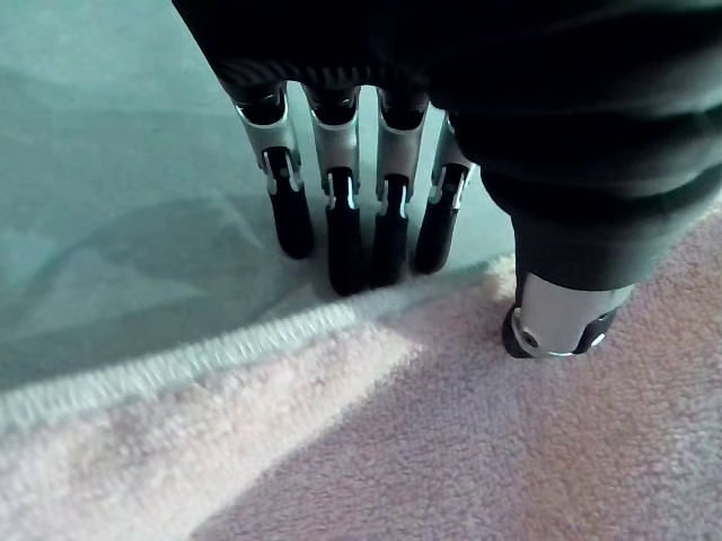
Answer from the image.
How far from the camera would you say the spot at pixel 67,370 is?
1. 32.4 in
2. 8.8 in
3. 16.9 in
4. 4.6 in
4
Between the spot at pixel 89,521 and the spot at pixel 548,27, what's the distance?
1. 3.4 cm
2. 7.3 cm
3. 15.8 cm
3
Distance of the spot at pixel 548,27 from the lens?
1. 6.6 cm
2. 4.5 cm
2
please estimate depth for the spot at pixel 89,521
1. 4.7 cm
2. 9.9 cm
2
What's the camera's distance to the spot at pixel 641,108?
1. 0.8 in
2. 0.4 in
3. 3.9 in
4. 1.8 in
4
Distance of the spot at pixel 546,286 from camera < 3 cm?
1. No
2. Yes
1
